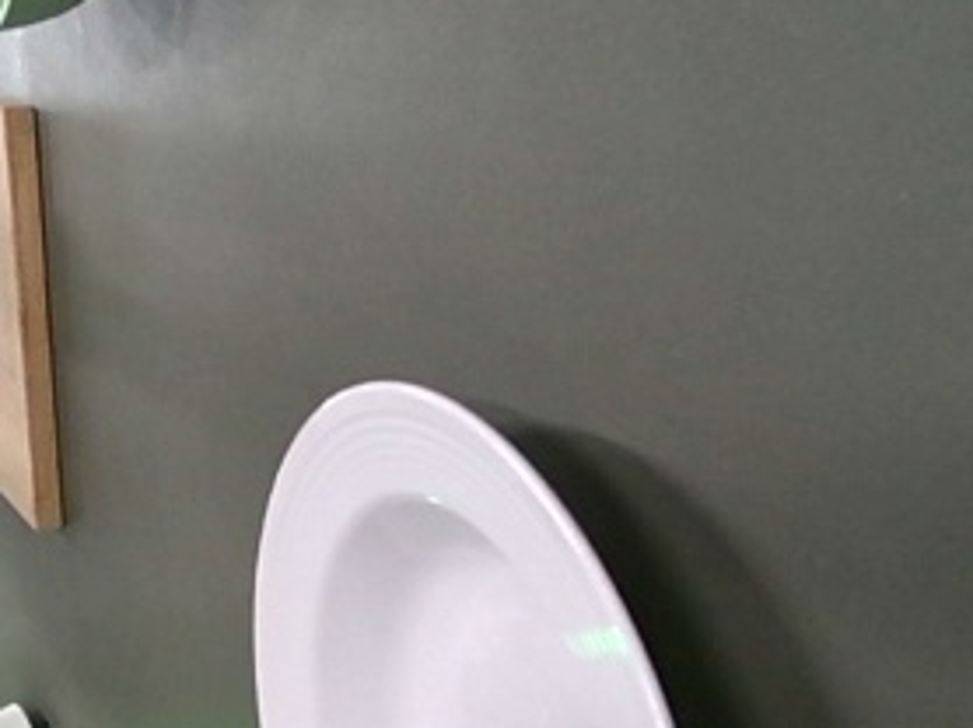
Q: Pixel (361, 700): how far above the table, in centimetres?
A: 1.9
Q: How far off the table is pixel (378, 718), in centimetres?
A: 1.6
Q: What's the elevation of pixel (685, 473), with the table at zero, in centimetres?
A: 0.0
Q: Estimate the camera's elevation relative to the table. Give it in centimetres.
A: 19.0
